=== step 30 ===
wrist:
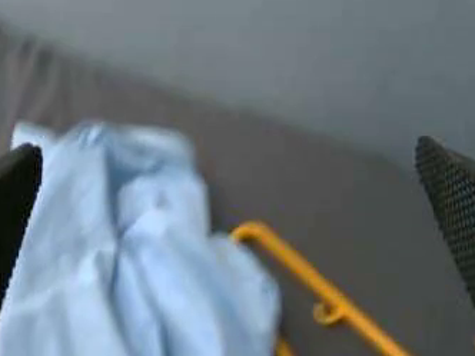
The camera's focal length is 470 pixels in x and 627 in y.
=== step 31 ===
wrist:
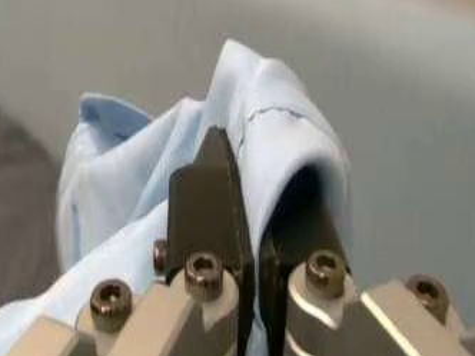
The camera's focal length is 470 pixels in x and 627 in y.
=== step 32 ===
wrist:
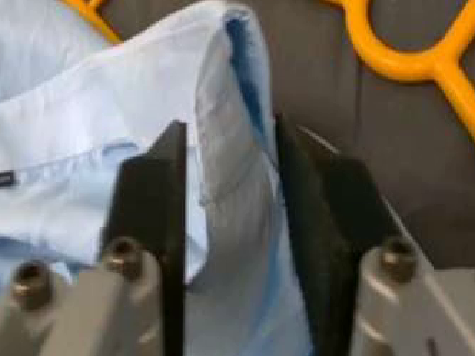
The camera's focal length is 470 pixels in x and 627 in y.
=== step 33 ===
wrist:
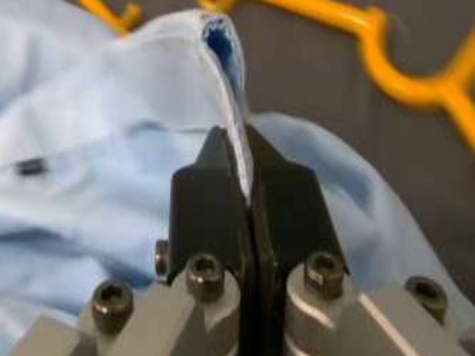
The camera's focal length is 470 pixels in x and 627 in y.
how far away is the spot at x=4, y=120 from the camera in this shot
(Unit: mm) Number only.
228
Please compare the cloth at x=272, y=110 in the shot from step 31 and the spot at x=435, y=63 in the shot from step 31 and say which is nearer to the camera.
cloth at x=272, y=110 in the shot from step 31
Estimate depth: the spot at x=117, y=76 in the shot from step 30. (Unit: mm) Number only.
722
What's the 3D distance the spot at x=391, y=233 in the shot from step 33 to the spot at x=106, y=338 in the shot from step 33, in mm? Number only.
137
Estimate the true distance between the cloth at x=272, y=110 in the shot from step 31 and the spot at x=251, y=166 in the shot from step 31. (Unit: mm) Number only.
17
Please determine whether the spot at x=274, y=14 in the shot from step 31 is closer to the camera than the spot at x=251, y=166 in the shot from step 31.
no
